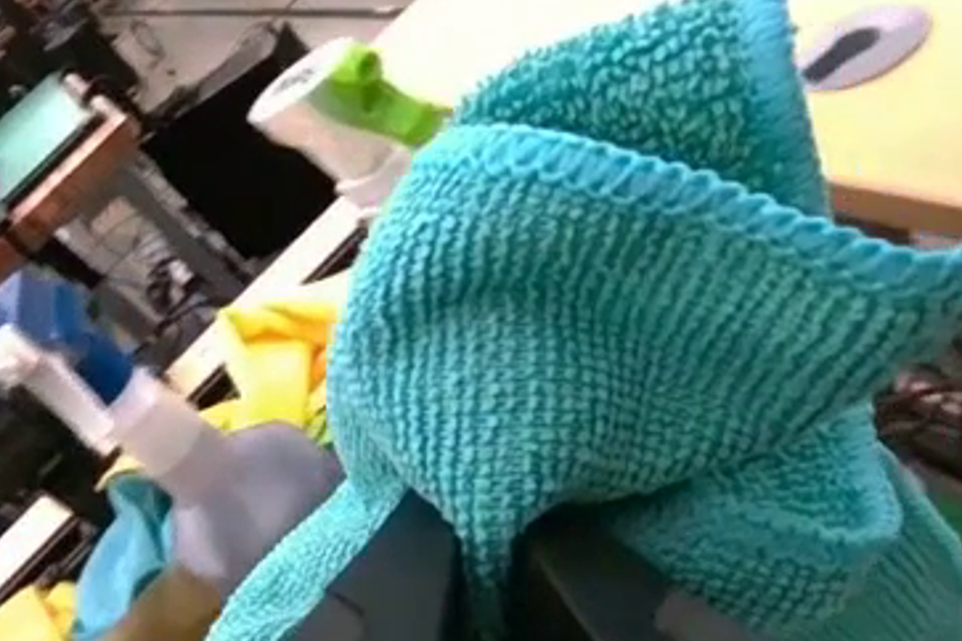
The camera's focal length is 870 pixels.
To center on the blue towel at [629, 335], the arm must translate right.
